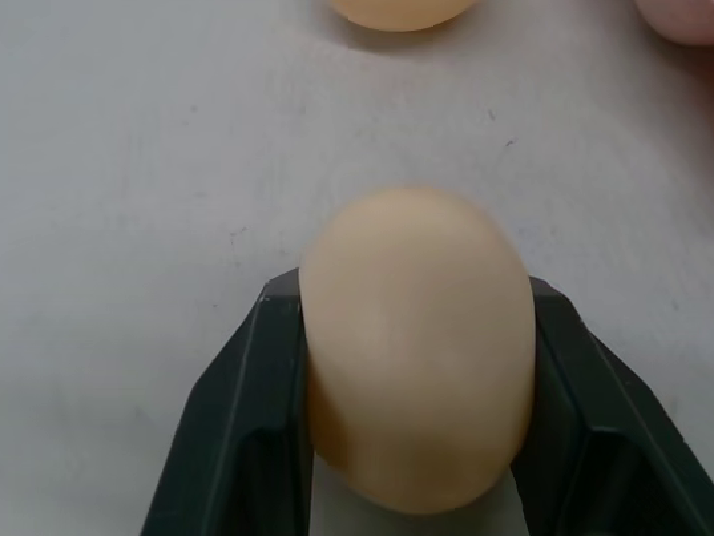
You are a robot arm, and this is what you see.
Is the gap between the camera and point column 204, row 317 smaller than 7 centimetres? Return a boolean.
false
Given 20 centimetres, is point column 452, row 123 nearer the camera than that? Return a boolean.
true
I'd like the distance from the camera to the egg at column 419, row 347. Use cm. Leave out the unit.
6.5
